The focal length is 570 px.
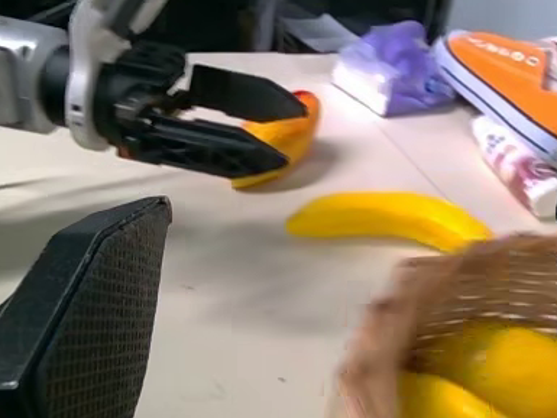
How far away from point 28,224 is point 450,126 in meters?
0.43

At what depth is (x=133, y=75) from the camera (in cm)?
30.3

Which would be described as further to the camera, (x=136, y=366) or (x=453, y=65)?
(x=453, y=65)

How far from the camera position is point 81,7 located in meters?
0.28

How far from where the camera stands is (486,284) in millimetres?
256

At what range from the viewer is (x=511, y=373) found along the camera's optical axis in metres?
0.25

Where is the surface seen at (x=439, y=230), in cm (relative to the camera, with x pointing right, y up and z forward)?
(11.5, -1.5, 40.3)

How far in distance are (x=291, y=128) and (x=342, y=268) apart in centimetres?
14.3

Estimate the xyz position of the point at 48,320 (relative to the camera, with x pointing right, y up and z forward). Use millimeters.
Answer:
(-25, -12, 64)

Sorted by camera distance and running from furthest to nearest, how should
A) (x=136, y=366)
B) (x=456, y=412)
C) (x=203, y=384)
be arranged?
(x=203, y=384)
(x=456, y=412)
(x=136, y=366)

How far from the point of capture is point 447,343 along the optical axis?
0.860 ft

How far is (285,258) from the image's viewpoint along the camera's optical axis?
0.39 meters

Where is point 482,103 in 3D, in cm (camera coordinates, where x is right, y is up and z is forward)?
(21.4, 11.1, 58.2)

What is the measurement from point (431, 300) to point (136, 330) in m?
0.17

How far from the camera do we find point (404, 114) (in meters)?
0.62

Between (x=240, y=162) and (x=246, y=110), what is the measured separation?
2.75 inches

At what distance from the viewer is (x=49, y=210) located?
0.40 meters

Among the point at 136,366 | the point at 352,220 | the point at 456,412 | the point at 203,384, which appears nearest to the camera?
the point at 136,366

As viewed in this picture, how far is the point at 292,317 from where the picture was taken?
344 millimetres

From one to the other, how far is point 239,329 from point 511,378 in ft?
0.49

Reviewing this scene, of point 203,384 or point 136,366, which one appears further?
point 203,384

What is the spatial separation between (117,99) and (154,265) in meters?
0.22
